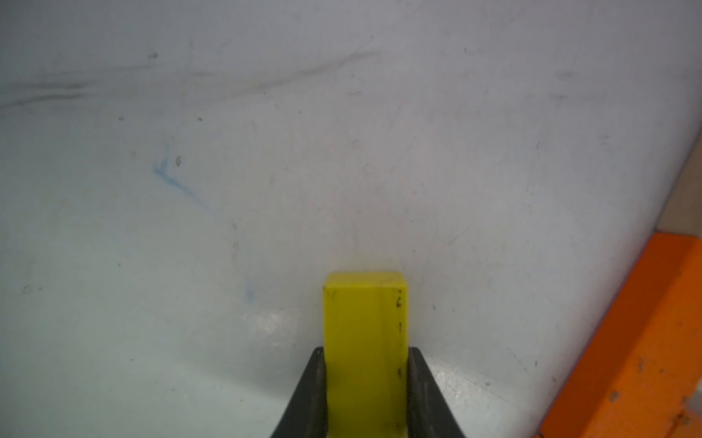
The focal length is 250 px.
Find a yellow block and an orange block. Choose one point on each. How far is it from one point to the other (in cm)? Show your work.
Yellow block: pixel (366, 345), depth ~ 8.0 cm
Orange block: pixel (637, 373), depth ~ 8.6 cm
Offset in the image plane ~ 9.5 cm
Depth offset = 8.6 - 8.0 = 0.6 cm
Straight-line distance = sqrt(offset in the image plane**2 + depth offset**2) = sqrt(9.5**2 + 0.6**2) = 9.5 cm
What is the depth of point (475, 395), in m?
0.098
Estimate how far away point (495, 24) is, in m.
0.083
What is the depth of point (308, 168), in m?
0.087
